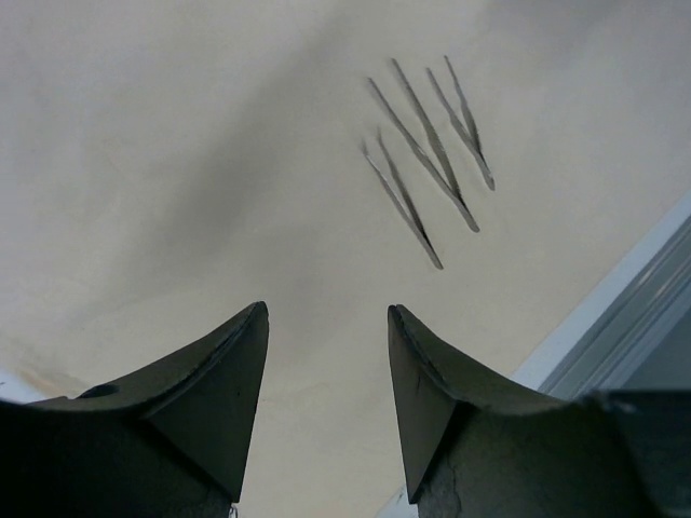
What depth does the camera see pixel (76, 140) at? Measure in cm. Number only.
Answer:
23.3
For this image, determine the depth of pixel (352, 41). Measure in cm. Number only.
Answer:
26.8
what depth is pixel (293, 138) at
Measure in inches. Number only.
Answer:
10.6
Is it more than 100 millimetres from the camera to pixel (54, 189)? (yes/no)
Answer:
Yes.
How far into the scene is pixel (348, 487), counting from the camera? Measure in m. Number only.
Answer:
0.344
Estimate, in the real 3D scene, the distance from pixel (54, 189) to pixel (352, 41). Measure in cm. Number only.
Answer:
19.8
